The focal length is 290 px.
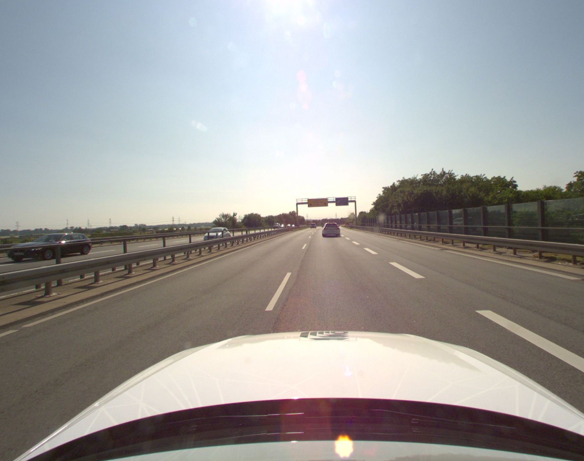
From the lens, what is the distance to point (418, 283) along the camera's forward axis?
6884mm

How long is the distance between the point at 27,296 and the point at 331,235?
80.8 ft

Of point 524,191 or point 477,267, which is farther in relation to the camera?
point 524,191

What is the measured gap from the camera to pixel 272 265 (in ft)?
36.2

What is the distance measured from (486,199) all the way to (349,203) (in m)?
30.9

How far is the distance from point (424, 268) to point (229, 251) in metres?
10.5

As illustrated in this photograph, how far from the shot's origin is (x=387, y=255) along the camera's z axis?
12.9 metres

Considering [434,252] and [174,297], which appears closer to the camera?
[174,297]

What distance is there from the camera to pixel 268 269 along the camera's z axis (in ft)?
32.8

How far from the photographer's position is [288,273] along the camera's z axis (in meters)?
9.06

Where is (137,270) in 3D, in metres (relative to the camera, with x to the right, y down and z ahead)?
(-4.94, 1.27, 10.12)

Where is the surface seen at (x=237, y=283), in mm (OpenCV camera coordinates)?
(-1371, 1351, 7866)

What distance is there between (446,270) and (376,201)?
70.5 m

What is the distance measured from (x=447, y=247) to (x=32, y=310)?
1622 cm

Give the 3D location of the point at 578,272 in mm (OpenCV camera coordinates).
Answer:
(7549, 1094, 7101)

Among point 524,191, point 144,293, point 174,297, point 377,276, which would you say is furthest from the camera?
point 524,191

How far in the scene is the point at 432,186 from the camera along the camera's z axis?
5839cm

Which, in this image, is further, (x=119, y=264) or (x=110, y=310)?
(x=119, y=264)

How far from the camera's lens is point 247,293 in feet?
21.9

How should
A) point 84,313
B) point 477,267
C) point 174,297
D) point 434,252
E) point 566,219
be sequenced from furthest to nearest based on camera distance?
point 566,219
point 434,252
point 477,267
point 174,297
point 84,313

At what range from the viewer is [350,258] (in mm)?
12136

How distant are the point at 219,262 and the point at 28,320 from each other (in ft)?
23.3

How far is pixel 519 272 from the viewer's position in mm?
7645
